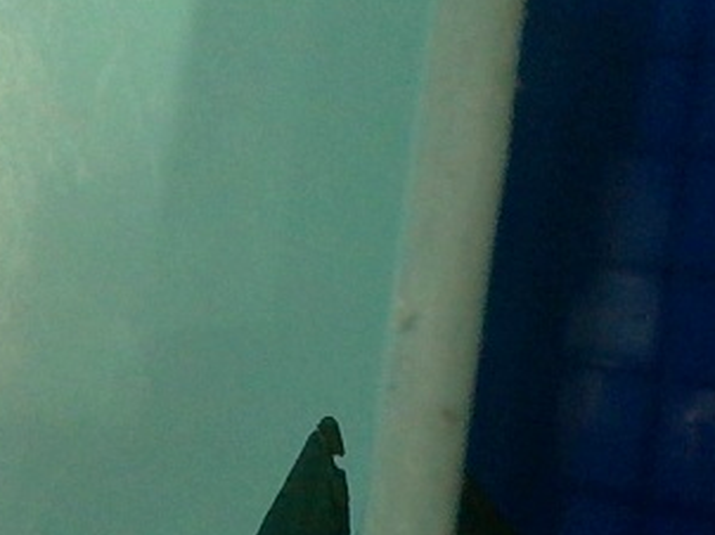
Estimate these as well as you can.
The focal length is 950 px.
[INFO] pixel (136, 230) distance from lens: 147 mm
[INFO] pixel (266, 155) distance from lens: 146 mm
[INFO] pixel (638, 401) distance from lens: 274 mm
